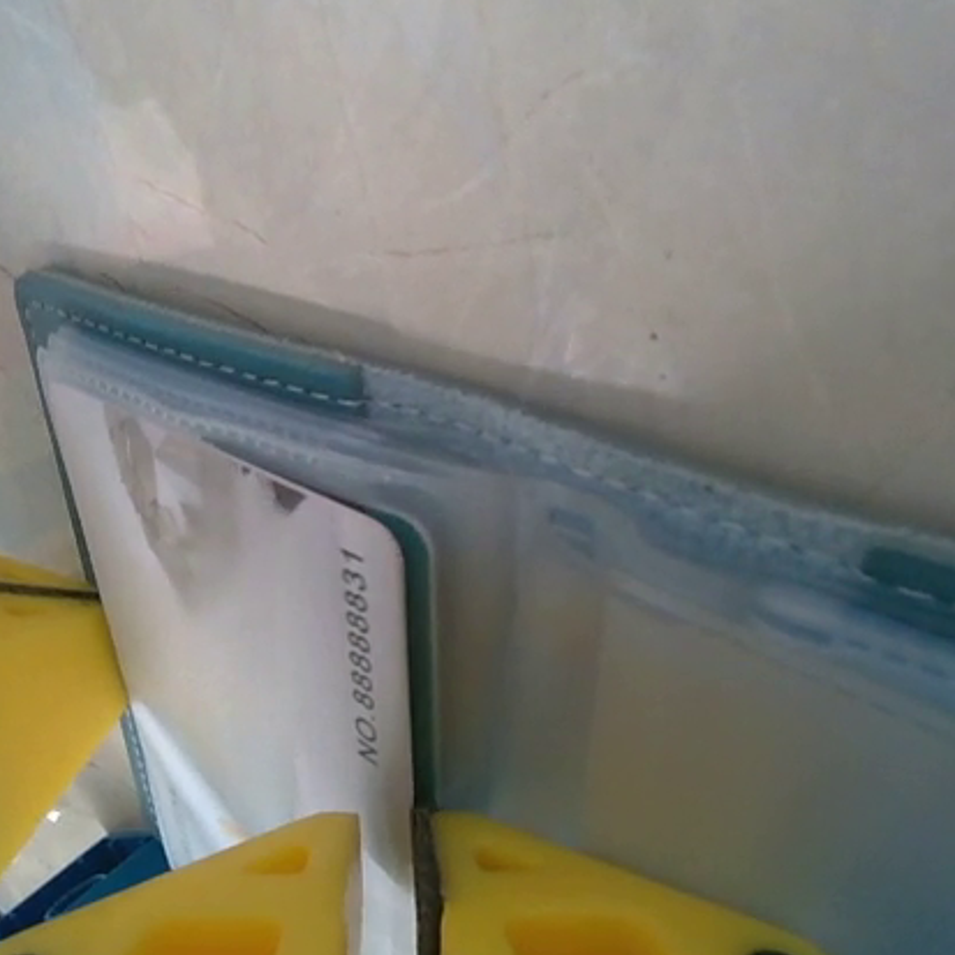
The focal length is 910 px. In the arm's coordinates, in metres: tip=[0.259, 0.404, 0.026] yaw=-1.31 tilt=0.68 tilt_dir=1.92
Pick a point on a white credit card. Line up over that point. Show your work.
White credit card: pixel (274, 655)
Where the gripper would land: (415, 832)
Gap right in the picture ≈ -0.019 m
Gap up in the picture ≈ 0.014 m
Picture right, in the arm's axes = (cos(yaw), sin(yaw)) = (cos(-1.31), sin(-1.31)) = (0.258, -0.966)
Picture up, in the arm's axes = (-sin(yaw), cos(yaw)) = (0.966, 0.258)
Move = gap right × picture right + gap up × picture up = -0.019 × (0.258, -0.966) + 0.014 × (0.966, 0.258) = (0.009, 0.022) m
Target = tip + move = (0.259, 0.404) + (0.009, 0.022) = (0.268, 0.426) m
Distance to move = √(0.009² + 0.022²) = 0.024 m
Lined up already (within 0.02 m)? 0.024 ≥ 0.02, so no
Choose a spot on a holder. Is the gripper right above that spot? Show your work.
Holder: pixel (757, 724)
Where the gripper would land: (415, 832)
Gap right in the picture ≈ 0.029 m
Gap up in the picture ≈ 0.026 m
Picture right, in the arm's axes = (cos(yaw), sin(yaw)) = (cos(-1.31), sin(-1.31)) = (0.258, -0.966)
Picture up, in the arm's axes = (-sin(yaw), cos(yaw)) = (0.966, 0.258)
Move = gap right × picture right + gap up × picture up = 0.029 × (0.258, -0.966) + 0.026 × (0.966, 0.258) = (0.033, -0.021) m
Target = tip + move = (0.259, 0.404) + (0.033, -0.021) = (0.292, 0.383) m
Distance to move = √(0.033² + (-0.021)²) = 0.039 m
Lined up (within 0.02 m)? 0.039 ≥ 0.02, so no
